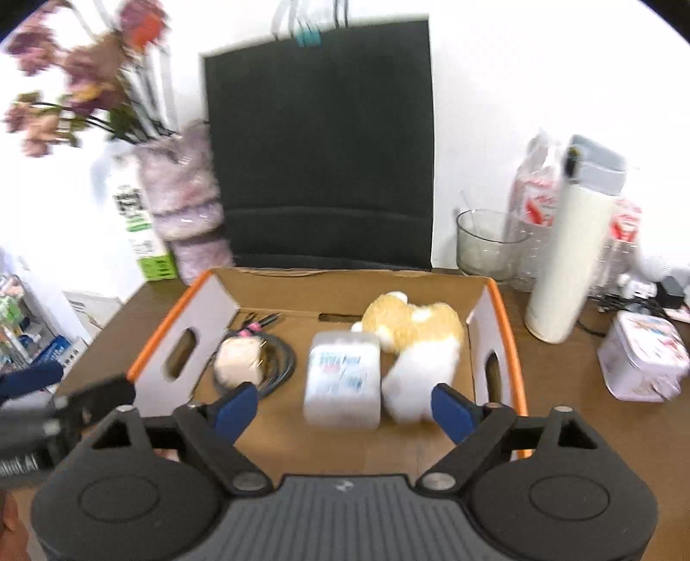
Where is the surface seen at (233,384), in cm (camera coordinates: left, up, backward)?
(11.2, -7.4, -29.6)

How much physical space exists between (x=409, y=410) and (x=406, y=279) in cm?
13.7

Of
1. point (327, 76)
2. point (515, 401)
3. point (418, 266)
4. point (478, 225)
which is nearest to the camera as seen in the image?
point (515, 401)

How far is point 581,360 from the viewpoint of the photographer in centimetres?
29.5

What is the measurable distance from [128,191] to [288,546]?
0.522 metres

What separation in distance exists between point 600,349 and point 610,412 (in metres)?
0.088

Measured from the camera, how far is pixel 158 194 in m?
0.345

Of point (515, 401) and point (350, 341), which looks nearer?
point (515, 401)

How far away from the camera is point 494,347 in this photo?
10.46 inches

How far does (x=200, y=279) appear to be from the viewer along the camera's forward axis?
34.3 centimetres

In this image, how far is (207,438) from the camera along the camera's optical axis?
0.069m

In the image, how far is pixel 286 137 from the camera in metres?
0.290

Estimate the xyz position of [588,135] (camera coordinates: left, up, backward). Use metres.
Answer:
(-0.304, 0.219, -0.272)

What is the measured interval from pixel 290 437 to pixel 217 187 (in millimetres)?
290

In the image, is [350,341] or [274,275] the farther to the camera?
[274,275]

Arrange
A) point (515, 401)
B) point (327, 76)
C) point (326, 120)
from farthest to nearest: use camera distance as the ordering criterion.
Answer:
point (326, 120) → point (327, 76) → point (515, 401)

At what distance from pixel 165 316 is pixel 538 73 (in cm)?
59.2

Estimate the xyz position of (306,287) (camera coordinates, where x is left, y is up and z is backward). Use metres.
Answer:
(0.046, 0.025, -0.358)

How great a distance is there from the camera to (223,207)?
358mm

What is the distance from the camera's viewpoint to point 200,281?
34.3 cm

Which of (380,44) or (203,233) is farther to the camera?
(203,233)

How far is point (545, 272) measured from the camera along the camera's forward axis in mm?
290

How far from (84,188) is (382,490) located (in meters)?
0.844
